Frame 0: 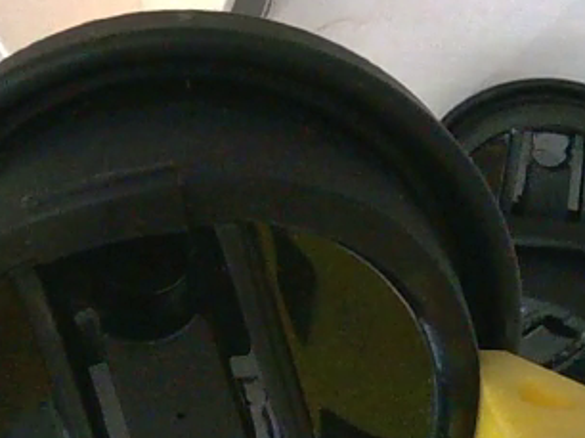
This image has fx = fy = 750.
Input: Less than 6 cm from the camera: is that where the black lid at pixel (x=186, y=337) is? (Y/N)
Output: N
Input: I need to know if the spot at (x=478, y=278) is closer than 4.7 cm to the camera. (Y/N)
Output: N
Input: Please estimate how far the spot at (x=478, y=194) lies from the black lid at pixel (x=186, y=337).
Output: About 3.9 cm, straight-line.
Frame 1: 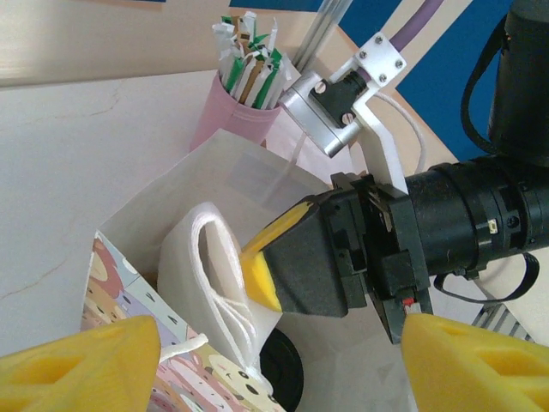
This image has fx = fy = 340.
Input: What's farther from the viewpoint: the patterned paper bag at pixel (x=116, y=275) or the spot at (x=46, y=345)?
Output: The patterned paper bag at pixel (x=116, y=275) is further.
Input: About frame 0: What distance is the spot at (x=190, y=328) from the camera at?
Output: It's 8.2 cm away.
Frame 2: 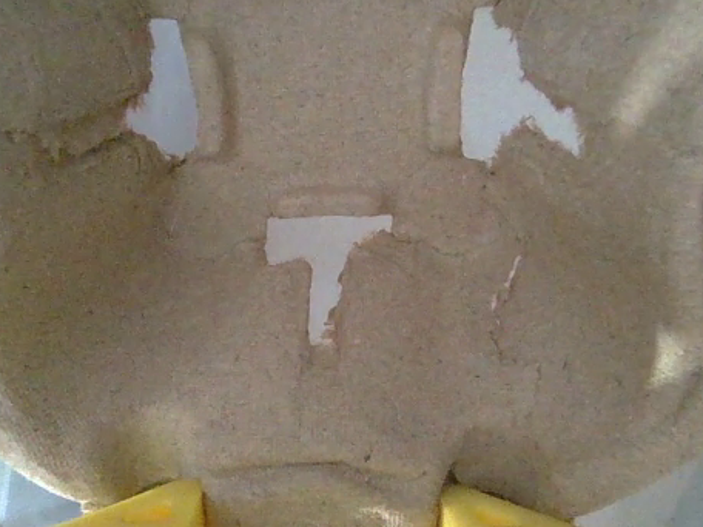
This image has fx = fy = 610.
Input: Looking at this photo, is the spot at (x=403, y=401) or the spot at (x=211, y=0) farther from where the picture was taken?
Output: The spot at (x=211, y=0), it's more distant.
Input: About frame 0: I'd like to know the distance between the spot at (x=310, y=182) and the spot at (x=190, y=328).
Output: My estimate is 2.1 cm.
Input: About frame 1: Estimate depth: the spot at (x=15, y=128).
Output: Its depth is about 45.4 cm.
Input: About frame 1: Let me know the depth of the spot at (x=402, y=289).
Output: Roughly 15.1 cm from the viewpoint.
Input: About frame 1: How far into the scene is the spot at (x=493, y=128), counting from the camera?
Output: It's about 16.2 cm away.
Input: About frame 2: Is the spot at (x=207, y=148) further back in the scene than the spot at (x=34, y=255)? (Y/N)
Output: Y
